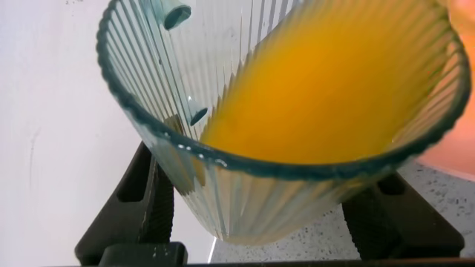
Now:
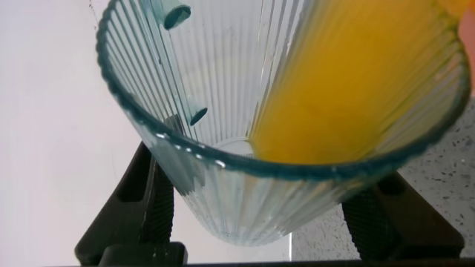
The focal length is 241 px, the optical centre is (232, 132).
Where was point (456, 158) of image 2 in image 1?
hidden
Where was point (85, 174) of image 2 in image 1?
out of view
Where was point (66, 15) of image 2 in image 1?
out of view
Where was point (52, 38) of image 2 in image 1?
out of view
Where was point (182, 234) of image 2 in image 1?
hidden
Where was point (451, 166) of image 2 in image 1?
hidden
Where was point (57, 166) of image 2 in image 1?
out of view
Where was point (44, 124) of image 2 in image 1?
out of view
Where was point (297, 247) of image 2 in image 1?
out of view
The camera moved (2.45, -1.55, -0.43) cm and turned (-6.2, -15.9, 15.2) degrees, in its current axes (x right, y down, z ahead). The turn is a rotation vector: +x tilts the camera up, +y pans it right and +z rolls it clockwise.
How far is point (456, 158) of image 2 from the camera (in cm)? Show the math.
In image 1: hidden, so can't triangulate
Depth ≈ 16.5 cm
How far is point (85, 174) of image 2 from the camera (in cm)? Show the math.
In image 1: out of view, so can't triangulate
Depth ≈ 31.1 cm
